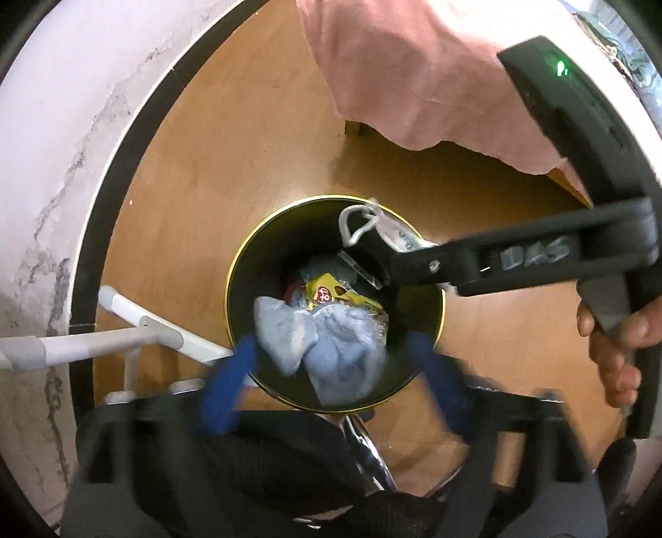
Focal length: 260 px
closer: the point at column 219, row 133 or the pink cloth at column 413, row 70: the pink cloth at column 413, row 70
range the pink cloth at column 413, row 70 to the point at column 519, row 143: 20 cm
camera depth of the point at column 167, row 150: 58 cm
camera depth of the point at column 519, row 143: 27 cm
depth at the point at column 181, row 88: 61 cm
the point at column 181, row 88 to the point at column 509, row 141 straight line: 98 cm
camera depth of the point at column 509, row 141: 28 cm
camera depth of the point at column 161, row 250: 54 cm
